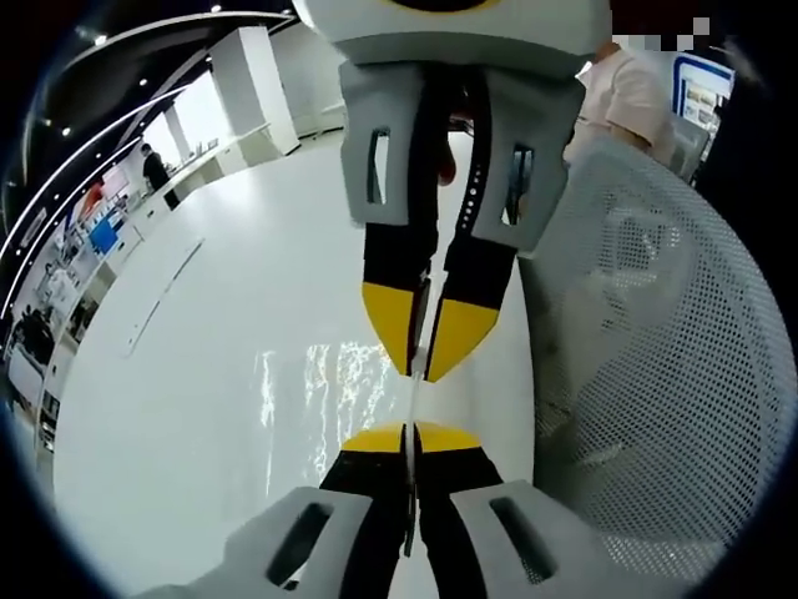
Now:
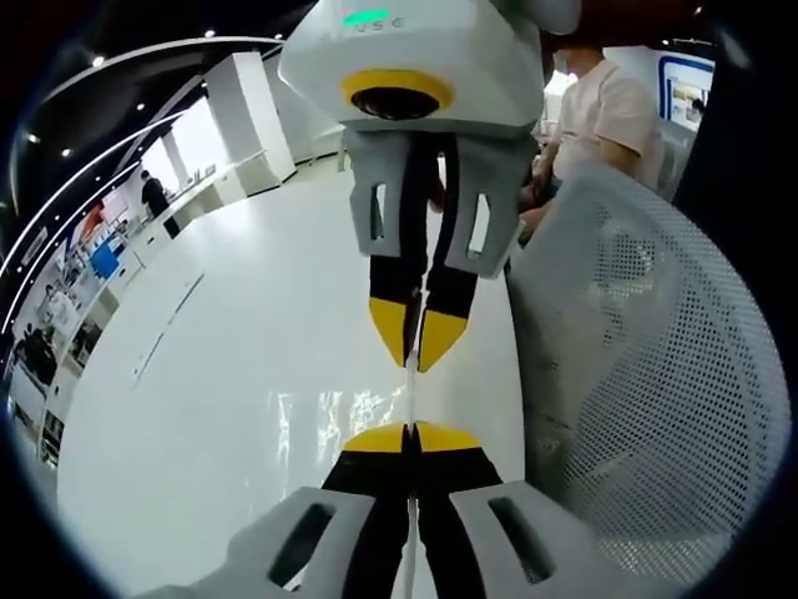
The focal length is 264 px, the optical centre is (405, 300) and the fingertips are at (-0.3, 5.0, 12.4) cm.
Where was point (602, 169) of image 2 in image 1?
[620, 146]
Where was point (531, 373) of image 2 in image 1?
[540, 360]
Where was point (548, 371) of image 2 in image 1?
[552, 355]
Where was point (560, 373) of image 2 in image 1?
[562, 358]
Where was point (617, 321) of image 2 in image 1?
[620, 312]
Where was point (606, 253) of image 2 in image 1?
[612, 240]
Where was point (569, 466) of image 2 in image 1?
[568, 453]
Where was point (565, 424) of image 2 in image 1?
[565, 410]
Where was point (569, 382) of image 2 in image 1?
[571, 367]
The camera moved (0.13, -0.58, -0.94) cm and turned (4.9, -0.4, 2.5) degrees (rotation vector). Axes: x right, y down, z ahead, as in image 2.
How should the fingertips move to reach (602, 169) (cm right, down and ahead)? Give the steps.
Same point in image 1: (620, 146)
Lens distortion: too large to triangulate
Estimated depth ≈ 15.4 cm
Right of the camera ≈ 16.5 cm
Down from the camera ≈ -11.0 cm
Offset = (right, down, depth) − fingertips = (16.5, -11.0, 15.4) − (-0.3, 5.0, 12.4) = (16.8, -16.0, 3.0) cm
Would the fingertips close on that exact spot? no
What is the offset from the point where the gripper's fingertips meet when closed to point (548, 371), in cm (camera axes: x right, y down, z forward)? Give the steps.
Same point in image 1: (552, 355)
Lens distortion: too large to triangulate
Estimated depth ≈ 19.5 cm
Right of the camera ≈ 12.1 cm
Down from the camera ≈ 6.0 cm
Offset = (right, down, depth) − fingertips = (12.1, 6.0, 19.5) − (-0.3, 5.0, 12.4) = (12.4, 1.0, 7.1) cm
Would the fingertips close on that exact spot? no
